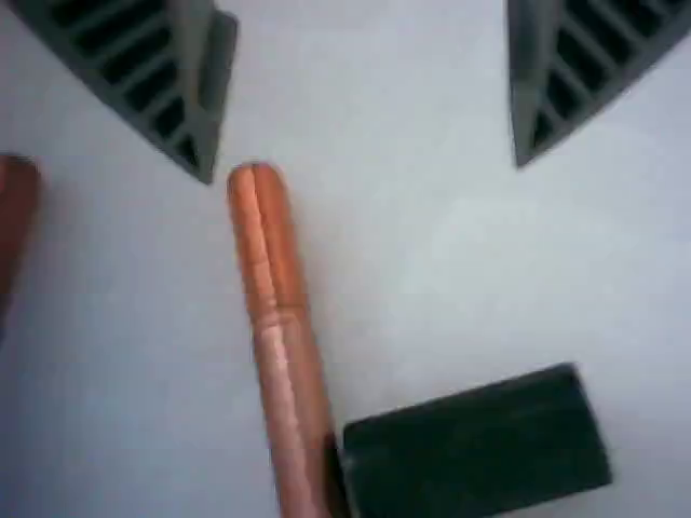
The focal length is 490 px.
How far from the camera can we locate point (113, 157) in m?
0.175

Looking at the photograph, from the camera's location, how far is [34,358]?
192 millimetres

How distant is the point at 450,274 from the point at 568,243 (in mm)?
46

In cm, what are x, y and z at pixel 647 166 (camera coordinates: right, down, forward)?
(11.2, -3.4, 18.1)

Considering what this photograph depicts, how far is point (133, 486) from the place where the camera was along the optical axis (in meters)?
0.208

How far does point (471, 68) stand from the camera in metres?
0.171

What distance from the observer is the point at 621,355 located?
0.656ft

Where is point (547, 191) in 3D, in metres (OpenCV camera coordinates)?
(0.076, -0.025, 0.183)

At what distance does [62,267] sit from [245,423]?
0.094 meters

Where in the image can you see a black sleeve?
(476,442)

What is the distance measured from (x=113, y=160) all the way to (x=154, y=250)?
0.115ft

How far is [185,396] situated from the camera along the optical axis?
0.198m

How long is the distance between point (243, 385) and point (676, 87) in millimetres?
197

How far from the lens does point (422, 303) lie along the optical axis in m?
0.192

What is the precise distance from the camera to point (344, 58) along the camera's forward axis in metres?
0.169
